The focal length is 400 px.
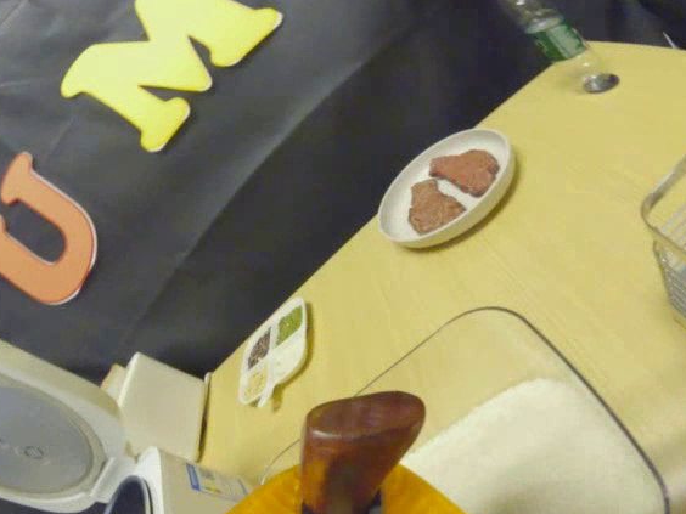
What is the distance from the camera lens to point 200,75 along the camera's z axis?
573 mm

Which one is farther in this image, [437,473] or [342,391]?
[342,391]

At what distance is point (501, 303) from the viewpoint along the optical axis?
327 mm

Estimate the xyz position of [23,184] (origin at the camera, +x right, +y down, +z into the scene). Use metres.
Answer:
(-0.626, -0.195, 0.570)

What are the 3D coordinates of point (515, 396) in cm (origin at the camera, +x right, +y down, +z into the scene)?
(12.6, 11.1, 24.7)

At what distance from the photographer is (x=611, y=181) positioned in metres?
0.308

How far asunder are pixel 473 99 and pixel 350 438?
2.270 ft

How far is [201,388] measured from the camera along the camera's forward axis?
65.9cm

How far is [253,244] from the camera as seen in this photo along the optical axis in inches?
27.17

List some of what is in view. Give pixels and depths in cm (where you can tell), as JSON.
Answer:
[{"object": "wooden spoon", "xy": [350, 458], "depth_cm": 7.9}, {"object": "small divided dish", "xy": [274, 349], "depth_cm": 57.4}, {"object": "clear glass tray", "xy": [624, 446]}]

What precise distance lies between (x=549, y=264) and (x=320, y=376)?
30.7 centimetres

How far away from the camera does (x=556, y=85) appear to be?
0.479 m

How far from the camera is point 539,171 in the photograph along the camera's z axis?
40.1 cm

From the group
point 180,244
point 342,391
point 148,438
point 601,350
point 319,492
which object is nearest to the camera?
point 319,492

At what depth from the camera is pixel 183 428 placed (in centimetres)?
55.1

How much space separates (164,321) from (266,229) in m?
0.302

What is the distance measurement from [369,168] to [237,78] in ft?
0.947
